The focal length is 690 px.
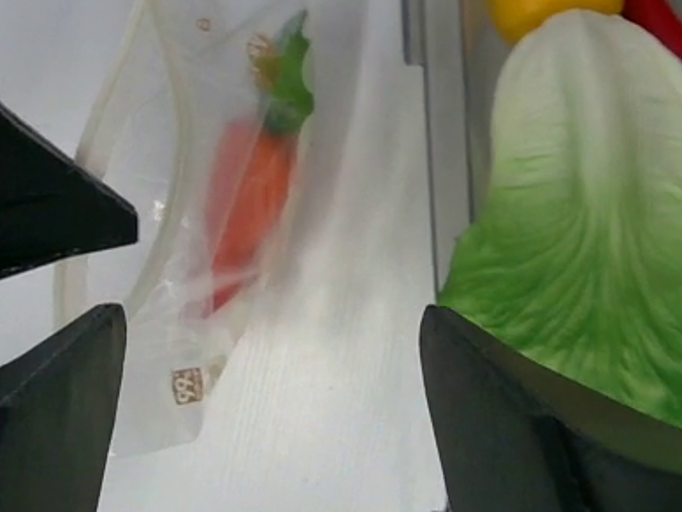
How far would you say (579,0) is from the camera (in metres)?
0.286

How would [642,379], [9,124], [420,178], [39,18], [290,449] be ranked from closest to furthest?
1. [9,124]
2. [642,379]
3. [420,178]
4. [290,449]
5. [39,18]

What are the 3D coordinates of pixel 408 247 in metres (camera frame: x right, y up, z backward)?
(0.035, 0.005, -0.372)

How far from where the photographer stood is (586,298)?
0.247m

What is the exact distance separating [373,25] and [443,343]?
0.279 m

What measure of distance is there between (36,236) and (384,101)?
0.204m

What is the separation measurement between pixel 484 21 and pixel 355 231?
0.412 ft

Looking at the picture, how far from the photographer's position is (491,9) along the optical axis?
31.0 centimetres

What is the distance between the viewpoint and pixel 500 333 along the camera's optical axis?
0.257 meters

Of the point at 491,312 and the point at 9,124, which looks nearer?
the point at 9,124

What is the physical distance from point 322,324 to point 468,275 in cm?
13.7

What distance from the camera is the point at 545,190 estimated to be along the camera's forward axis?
0.855ft

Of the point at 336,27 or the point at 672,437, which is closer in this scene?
the point at 672,437

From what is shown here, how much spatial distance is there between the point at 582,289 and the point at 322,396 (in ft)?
0.606

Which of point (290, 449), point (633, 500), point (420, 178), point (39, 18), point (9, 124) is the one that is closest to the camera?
point (633, 500)

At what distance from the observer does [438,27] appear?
27.5 cm

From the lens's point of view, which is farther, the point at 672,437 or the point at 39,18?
the point at 39,18

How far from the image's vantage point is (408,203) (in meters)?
0.371

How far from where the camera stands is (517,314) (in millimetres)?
256

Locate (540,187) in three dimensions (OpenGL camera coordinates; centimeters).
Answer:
(7.3, 2.6, -26.2)

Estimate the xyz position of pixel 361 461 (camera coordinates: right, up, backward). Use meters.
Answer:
(0.010, -0.113, -0.387)

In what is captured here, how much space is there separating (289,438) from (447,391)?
285 millimetres

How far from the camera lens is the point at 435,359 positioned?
13.8 centimetres
